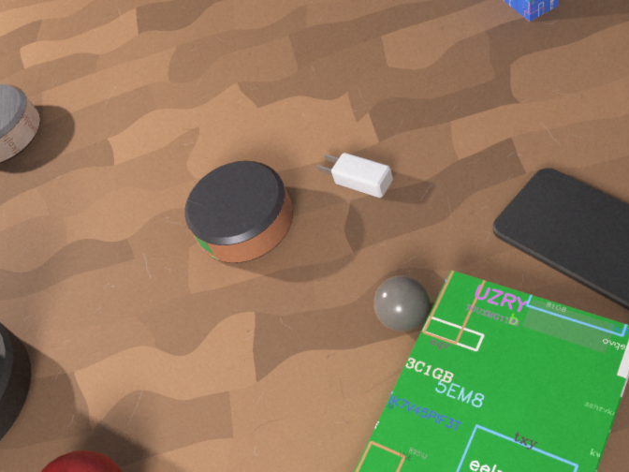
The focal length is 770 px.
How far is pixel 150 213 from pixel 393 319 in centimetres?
26.0

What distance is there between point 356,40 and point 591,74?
0.222 meters

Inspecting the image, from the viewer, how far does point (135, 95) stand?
78.0 cm

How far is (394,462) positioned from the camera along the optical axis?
0.477m

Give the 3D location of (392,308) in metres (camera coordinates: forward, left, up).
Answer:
(0.533, -0.054, -0.050)

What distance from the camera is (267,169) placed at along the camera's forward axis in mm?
633

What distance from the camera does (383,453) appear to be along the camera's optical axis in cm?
48.2

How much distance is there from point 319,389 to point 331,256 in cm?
11.3

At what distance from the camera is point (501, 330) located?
1.677 feet

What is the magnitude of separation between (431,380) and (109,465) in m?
0.219

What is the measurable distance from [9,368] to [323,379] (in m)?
0.238

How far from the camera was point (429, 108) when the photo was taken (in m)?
0.678

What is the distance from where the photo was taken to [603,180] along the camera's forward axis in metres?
0.595

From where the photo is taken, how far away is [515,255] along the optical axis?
0.575 meters

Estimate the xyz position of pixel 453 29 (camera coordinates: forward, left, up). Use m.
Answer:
(0.728, -0.131, 0.195)

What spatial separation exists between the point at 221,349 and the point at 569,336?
25.2cm

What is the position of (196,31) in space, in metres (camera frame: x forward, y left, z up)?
(0.816, 0.125, 0.216)

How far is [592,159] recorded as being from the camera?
0.608 metres

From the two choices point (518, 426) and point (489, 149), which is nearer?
point (518, 426)
